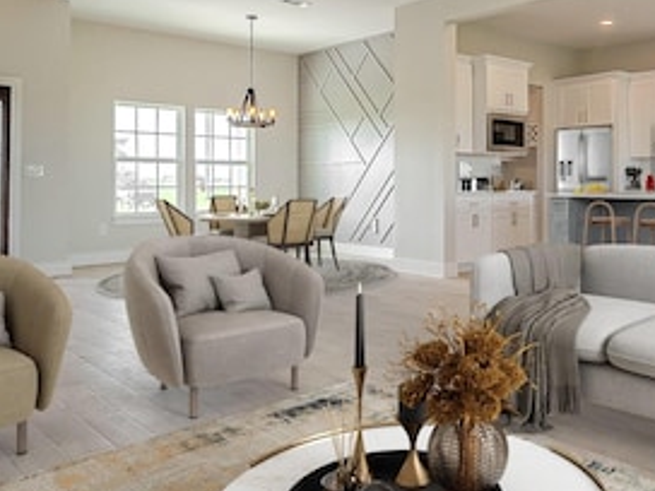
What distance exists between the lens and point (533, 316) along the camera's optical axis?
2894 millimetres

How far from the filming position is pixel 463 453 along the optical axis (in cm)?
158

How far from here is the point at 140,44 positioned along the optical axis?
361 inches

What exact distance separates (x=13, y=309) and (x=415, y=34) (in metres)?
5.24

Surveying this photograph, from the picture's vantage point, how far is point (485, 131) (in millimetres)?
7628

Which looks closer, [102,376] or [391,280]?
[102,376]

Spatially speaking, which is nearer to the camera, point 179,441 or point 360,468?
point 360,468

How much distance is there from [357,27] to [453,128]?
2.50 metres

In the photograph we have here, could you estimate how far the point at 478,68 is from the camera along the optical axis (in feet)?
24.7

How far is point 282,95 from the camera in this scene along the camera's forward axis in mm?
10419

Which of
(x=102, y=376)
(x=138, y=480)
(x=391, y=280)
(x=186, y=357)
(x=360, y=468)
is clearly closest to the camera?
(x=360, y=468)

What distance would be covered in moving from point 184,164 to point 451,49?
177 inches

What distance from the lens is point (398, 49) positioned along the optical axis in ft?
23.9

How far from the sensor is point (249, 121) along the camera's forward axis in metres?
8.29

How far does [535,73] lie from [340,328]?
5.54 metres

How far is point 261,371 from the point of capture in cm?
335

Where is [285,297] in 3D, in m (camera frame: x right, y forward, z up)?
(-0.18, 3.63, -0.26)

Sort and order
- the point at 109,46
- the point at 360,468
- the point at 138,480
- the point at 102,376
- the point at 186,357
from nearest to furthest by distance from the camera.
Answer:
the point at 360,468 → the point at 138,480 → the point at 186,357 → the point at 102,376 → the point at 109,46

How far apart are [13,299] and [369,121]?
6.63m

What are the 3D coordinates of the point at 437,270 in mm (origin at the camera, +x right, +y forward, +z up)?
(1244, 7042, -261)

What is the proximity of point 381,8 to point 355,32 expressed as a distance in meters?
1.40

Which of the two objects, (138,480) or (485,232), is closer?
(138,480)

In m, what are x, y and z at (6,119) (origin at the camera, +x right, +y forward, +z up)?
(-3.27, 7.55, 1.39)
